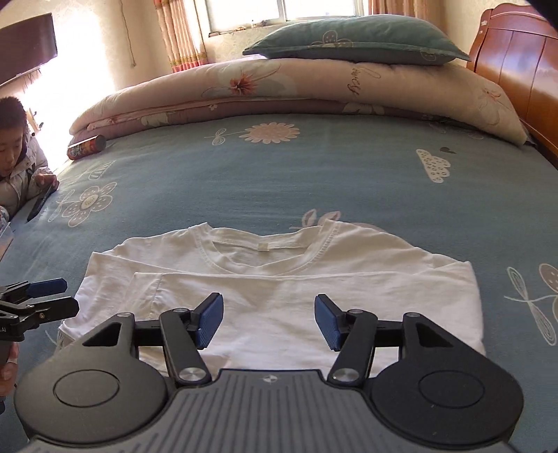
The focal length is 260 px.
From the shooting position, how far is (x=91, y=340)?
0.066 metres

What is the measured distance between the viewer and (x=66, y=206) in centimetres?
51.9

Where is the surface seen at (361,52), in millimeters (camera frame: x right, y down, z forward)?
(271, -556, 588)

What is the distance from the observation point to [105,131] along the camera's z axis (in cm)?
89.0

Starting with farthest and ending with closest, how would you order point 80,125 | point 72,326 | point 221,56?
point 221,56 → point 80,125 → point 72,326

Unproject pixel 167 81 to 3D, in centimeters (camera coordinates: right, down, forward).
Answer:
(-36.4, -55.9, 74.5)

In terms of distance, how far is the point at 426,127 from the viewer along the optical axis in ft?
1.881

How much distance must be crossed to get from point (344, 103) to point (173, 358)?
771 mm

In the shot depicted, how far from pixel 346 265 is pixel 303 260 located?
0.049 meters

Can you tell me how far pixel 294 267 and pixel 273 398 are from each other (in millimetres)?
246

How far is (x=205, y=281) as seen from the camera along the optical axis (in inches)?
11.50

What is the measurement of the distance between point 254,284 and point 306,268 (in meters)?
0.061

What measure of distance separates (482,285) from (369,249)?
0.154 metres

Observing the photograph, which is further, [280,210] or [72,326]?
[280,210]

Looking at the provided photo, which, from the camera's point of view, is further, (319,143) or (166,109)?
(166,109)

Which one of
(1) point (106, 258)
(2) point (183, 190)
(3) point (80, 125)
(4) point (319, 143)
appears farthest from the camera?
(3) point (80, 125)

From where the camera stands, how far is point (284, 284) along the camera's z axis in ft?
0.909

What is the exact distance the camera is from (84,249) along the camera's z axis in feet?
1.231

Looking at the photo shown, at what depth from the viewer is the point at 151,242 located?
359 millimetres

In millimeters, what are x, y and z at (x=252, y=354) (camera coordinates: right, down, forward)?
(-16, 103, 216)

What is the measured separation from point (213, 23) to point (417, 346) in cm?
276.8

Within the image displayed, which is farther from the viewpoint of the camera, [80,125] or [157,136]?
[80,125]

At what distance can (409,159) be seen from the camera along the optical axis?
1.455ft
